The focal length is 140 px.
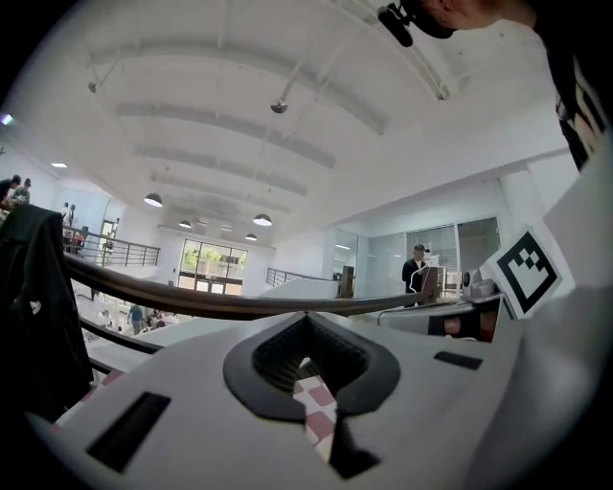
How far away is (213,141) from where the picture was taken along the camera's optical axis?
8.263 feet

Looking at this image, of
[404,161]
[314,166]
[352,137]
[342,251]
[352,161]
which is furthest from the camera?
[342,251]

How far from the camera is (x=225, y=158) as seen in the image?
10.231 feet

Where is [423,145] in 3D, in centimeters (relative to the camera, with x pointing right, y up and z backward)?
(156.3, 131.3, -139.0)

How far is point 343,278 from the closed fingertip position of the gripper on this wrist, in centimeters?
242.5

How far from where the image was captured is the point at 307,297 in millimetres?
2124

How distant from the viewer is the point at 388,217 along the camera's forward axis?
3071 mm

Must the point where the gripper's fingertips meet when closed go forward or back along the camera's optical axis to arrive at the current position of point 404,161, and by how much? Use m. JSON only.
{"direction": "forward", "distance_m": 1.554}

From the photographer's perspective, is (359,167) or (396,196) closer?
(396,196)

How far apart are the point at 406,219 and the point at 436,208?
29.48 inches

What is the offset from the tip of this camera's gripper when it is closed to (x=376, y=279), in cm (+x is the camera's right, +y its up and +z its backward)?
(197.9, -96.7, -368.4)

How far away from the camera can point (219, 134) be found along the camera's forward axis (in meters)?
2.361

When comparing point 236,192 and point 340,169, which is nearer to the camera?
point 340,169

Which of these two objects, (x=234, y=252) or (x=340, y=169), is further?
(x=234, y=252)

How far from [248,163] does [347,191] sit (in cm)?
262.1

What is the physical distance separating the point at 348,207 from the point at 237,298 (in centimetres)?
260.8

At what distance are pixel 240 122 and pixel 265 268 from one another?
4950 mm

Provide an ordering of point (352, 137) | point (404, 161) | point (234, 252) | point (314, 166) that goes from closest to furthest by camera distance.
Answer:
1. point (404, 161)
2. point (352, 137)
3. point (314, 166)
4. point (234, 252)

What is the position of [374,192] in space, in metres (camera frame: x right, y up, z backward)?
(1.094, 0.822, -2.119)

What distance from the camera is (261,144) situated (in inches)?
106.33

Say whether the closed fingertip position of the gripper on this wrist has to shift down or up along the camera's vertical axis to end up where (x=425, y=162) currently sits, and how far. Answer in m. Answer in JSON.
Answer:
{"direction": "up", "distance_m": 1.096}

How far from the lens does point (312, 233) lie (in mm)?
4002

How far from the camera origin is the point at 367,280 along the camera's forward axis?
4.072 metres

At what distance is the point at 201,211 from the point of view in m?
5.128

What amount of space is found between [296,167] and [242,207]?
9.123 ft

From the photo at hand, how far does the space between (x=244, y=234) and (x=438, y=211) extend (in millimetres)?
6293

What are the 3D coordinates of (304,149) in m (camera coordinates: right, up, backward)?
(-0.056, 2.067, -2.833)
